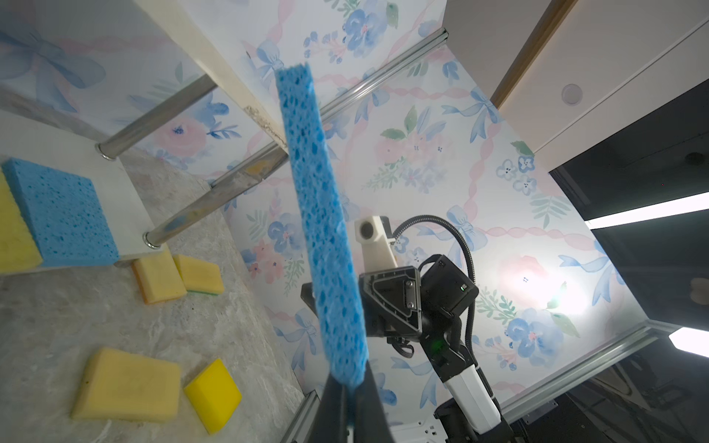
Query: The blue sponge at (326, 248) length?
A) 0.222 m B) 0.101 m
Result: B
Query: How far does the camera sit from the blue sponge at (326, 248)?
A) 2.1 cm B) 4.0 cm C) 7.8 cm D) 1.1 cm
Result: C
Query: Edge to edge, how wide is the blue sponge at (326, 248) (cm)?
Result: 1.3 cm
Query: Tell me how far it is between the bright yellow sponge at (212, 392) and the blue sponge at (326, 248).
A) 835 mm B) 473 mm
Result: B
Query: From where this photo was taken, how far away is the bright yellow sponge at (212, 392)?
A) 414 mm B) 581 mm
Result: A
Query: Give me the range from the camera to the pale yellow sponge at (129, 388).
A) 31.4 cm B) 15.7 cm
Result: A
